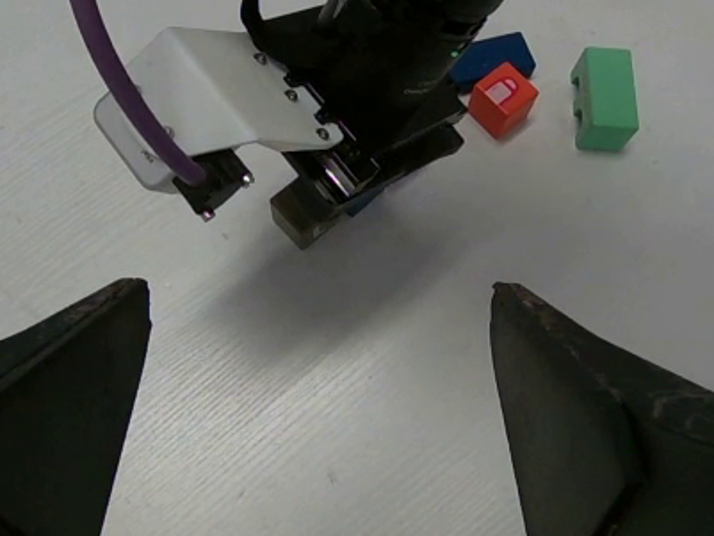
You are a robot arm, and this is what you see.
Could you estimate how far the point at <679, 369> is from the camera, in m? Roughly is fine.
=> 0.41
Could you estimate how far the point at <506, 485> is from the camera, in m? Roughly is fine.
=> 0.39
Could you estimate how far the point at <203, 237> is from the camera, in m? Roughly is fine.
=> 0.42
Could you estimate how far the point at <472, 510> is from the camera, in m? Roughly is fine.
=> 0.38
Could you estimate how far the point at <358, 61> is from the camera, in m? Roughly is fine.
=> 0.26
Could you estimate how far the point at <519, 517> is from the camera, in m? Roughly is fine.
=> 0.38
